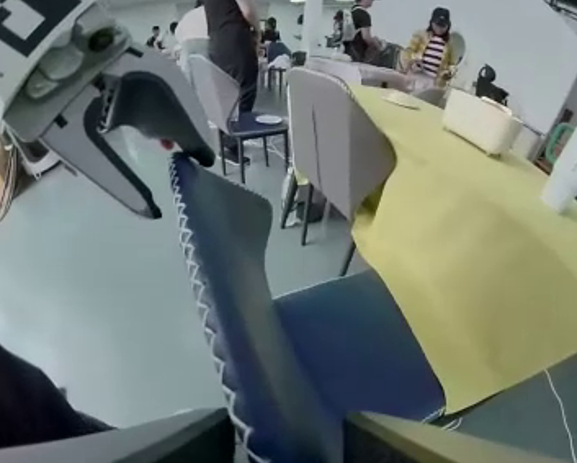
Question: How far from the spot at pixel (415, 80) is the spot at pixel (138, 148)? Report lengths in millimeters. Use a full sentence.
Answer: The Euclidean distance from the spot at pixel (138, 148) to the spot at pixel (415, 80) measures 2734 mm.

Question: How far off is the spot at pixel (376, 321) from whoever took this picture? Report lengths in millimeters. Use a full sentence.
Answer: Seen from the camera, the spot at pixel (376, 321) lies at a depth of 544 mm.

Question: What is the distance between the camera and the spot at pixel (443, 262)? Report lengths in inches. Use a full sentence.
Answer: Looking through the camera, the spot at pixel (443, 262) is about 20.2 in away.

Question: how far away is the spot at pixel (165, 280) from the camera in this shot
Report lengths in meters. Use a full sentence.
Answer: Seen from the camera, the spot at pixel (165, 280) lies at a depth of 1.171 m.

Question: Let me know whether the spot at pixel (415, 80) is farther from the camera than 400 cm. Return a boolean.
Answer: False

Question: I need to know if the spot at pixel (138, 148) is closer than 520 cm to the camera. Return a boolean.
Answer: True

